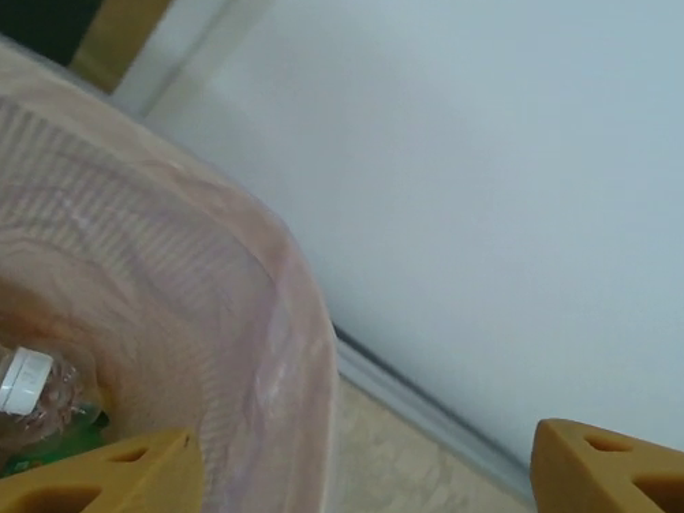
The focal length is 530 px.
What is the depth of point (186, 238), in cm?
25.8
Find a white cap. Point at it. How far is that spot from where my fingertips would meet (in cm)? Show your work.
Where the fingertips would meet: at (362, 445), depth ~ 9.4 cm
White cap: at (25, 381), depth ~ 24.7 cm
Ahead = object depth - fingertip depth = 24.7 - 9.4 = 15.3 cm
Right of the fingertips ~ -15.7 cm
Down from the fingertips ~ 2.7 cm
Straight-line distance = sqrt(ahead**2 + right**2 + down**2) = sqrt(15.3**2 + (-15.7)**2 + 2.7**2) = 22.1 cm
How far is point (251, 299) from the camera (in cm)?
26.5
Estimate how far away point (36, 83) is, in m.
0.208
